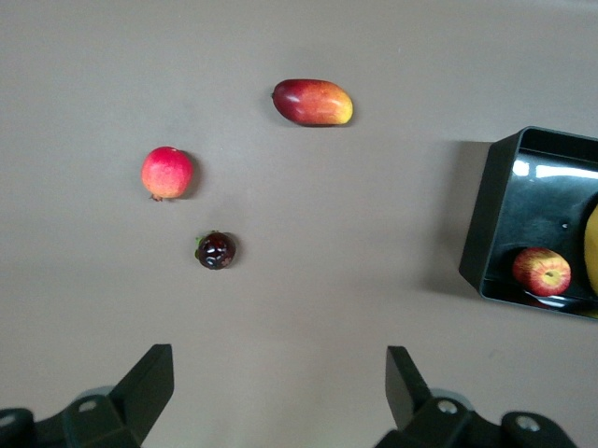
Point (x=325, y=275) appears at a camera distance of 61.0 centimetres.
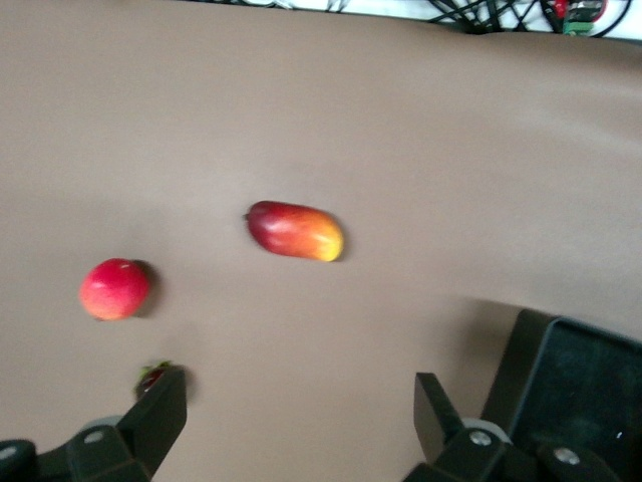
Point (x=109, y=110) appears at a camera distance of 53.9 centimetres.
